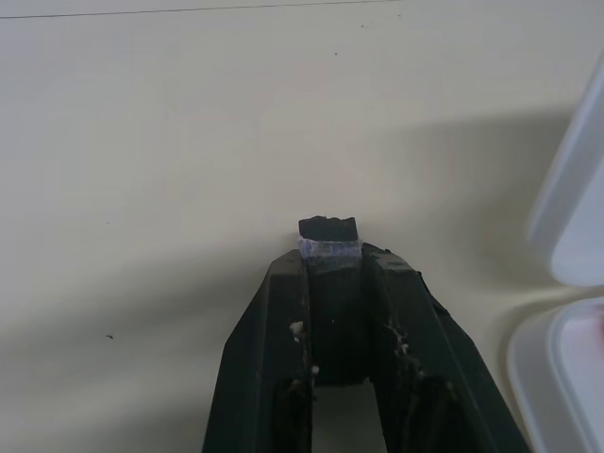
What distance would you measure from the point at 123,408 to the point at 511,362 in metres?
0.096

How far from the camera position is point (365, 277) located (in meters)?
0.083

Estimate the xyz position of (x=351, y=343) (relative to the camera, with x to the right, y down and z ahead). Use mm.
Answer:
(11, 25, 81)

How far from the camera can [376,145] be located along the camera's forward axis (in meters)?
0.133

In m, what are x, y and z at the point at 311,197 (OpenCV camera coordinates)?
(0.003, -0.010, 0.120)

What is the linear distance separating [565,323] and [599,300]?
11 millimetres

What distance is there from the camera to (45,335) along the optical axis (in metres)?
0.094

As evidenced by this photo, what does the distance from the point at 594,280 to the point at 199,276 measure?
0.102 metres

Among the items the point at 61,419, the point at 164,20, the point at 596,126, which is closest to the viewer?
the point at 596,126

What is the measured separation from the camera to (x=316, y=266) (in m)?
0.087

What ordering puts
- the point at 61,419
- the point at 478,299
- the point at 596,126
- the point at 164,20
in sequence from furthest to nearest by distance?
the point at 164,20, the point at 478,299, the point at 61,419, the point at 596,126

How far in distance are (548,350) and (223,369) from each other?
86mm

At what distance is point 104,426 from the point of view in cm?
8.3

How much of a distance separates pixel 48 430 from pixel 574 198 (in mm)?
120

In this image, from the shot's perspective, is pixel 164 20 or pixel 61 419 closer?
pixel 61 419

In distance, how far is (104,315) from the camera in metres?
0.097

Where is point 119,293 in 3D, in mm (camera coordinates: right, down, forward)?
(-49, 17, 100)

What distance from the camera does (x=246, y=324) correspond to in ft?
0.225

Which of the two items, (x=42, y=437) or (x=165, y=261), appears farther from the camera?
(x=165, y=261)

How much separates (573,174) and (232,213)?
0.282 ft

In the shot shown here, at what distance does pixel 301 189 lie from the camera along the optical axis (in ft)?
0.399

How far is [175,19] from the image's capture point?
17.0 cm

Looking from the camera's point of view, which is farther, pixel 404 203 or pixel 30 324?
pixel 404 203
